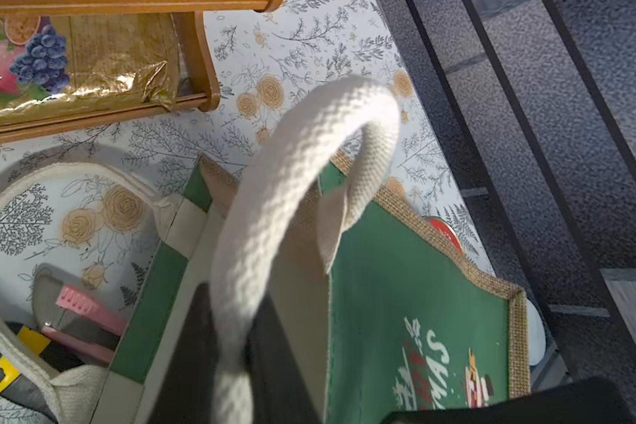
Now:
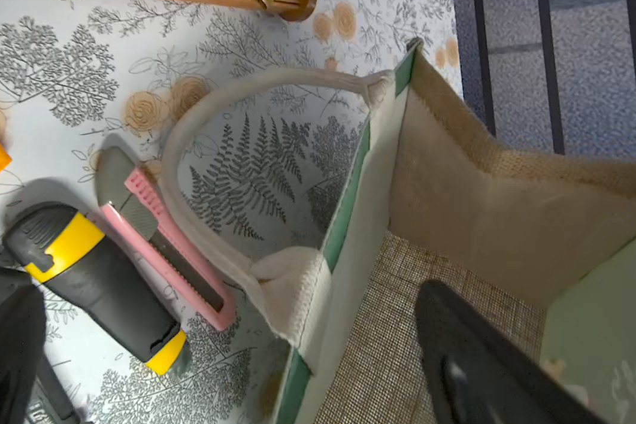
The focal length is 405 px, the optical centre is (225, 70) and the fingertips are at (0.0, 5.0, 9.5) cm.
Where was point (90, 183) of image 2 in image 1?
[31, 303]
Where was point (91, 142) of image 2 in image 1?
[34, 263]
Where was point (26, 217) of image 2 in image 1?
out of view
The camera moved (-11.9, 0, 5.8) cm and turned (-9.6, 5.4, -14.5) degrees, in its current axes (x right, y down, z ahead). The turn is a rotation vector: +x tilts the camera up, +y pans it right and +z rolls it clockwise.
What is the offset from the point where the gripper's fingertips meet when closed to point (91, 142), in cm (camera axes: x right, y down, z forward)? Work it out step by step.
In image 1: (34, 263)
Lens distortion: small
With the camera's turn undone = (34, 263) rotated by (9.6, -5.4, 14.5) degrees = (-37, 137)
Parallax in x = -37 − 91 = -128 px
Pixels from centre = -37 − 225 = -262 px
Depth = (focal length × move right − pixels from centre × move ahead) ÷ parallax = (405 × (-11.9) − (-262) × 5.8) ÷ (-128) = (-4819.5 − (-1519.6)) ÷ (-128) = -3299.9 ÷ (-128) = 25.8 cm
Right of the camera ≈ -8.6 cm
Down from the camera ≈ 4.3 cm
From the fingertips = (right, down, depth) − fingertips = (-8.6, 4.3, 25.8) − (0.0, 5.0, 9.5) = (-8.6, -0.7, 16.3) cm
Between the fingers? no
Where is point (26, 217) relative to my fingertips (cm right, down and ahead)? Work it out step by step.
In image 1: out of view, so can't triangulate
Estimated depth ≈ 21.8 cm
Right of the camera ≈ -10.8 cm
Down from the camera ≈ 7.4 cm
From the fingertips = (right, down, depth) − fingertips = (-10.8, 7.4, 21.8) − (0.0, 5.0, 9.5) = (-10.8, 2.4, 12.3) cm
Between the fingers? no
